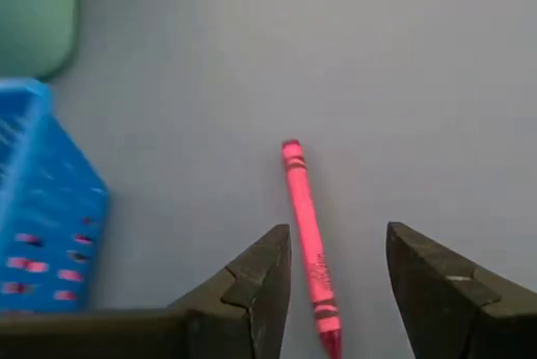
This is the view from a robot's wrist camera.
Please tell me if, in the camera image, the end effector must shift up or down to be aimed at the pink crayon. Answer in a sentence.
In the gripper's camera frame, the direction toward the pink crayon is down.
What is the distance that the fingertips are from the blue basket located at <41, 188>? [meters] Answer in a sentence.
The gap from the gripper tips to the blue basket is around 0.093 m.
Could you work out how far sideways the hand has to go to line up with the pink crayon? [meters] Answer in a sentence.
The TCP must translate sideways to align with the pink crayon, by 0.003 m to the left.
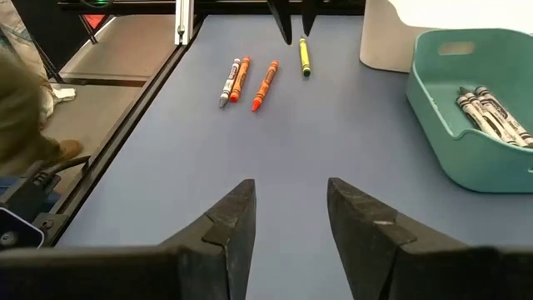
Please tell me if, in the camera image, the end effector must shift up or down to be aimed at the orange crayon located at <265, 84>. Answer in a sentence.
In the gripper's camera frame, the direction toward the orange crayon located at <265, 84> is up.
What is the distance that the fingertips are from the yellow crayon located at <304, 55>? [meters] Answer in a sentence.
The gap from the gripper tips to the yellow crayon located at <304, 55> is around 0.268 m.
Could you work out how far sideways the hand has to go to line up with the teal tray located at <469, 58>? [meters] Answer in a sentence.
The TCP must translate sideways to align with the teal tray, by 0.192 m to the right.
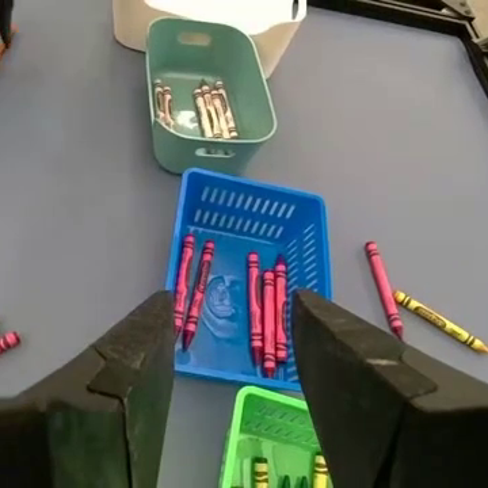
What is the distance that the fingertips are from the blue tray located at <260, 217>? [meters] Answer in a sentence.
The gap from the gripper tips to the blue tray located at <260, 217> is around 0.256 m.
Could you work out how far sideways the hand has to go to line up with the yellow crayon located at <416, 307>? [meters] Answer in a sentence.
The TCP must translate sideways to align with the yellow crayon located at <416, 307>, by 0.181 m to the right.
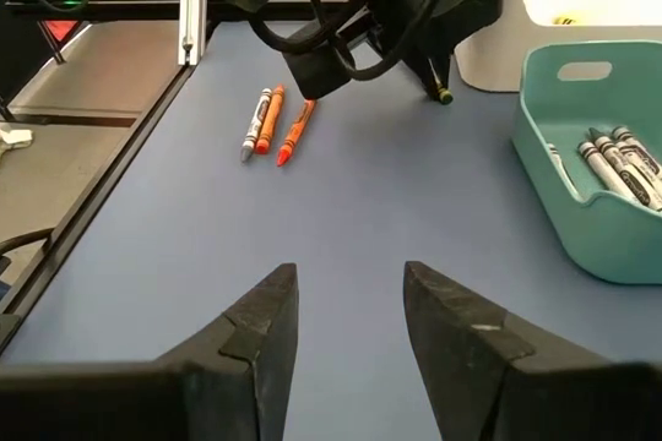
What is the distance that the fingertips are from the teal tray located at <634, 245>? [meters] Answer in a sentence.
The gap from the gripper tips to the teal tray is around 0.149 m.
